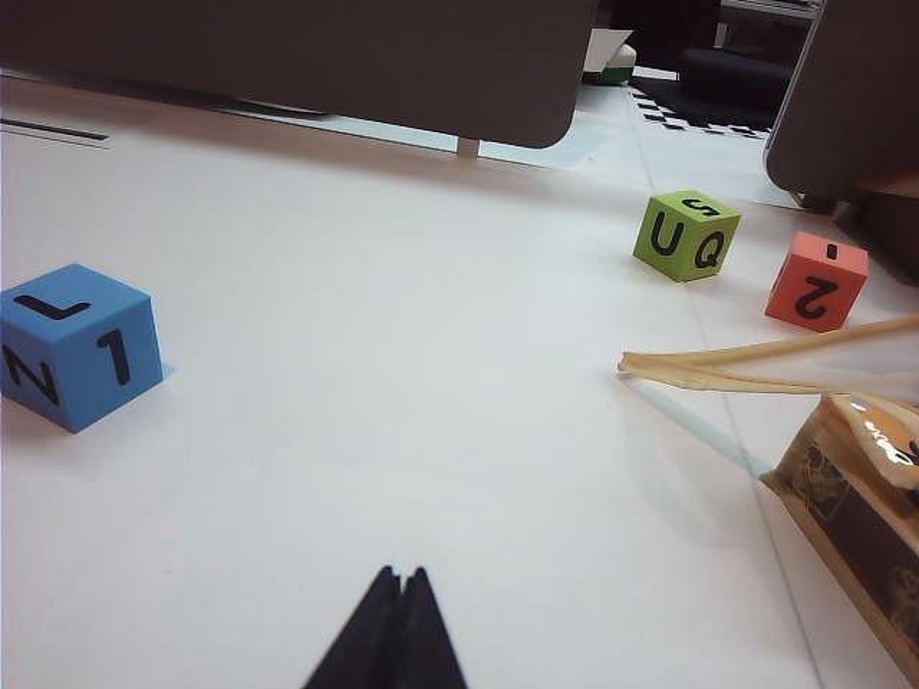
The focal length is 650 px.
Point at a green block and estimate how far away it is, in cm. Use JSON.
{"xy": [687, 234], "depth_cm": 49.5}
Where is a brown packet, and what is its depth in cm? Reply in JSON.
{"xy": [862, 490], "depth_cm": 27.2}
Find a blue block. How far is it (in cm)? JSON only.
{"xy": [73, 345], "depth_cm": 27.9}
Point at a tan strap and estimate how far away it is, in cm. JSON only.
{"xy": [689, 369], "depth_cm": 39.0}
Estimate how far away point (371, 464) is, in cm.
30.5
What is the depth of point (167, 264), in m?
0.43
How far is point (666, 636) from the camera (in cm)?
25.2
